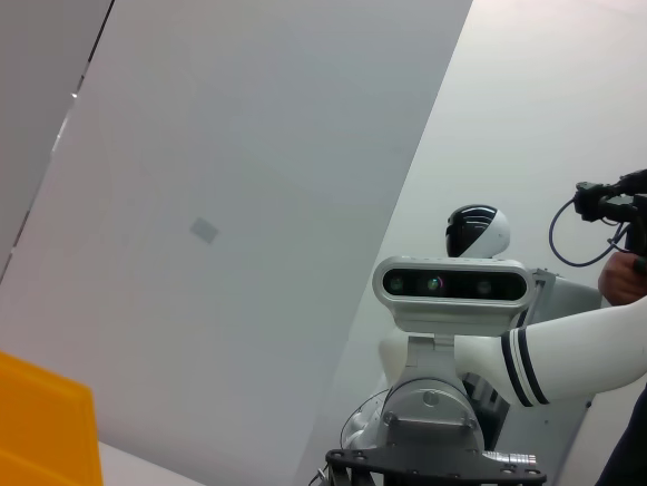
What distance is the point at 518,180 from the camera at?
It's roughly 2.544 metres from the lens.
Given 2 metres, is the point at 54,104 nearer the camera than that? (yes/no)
Yes.
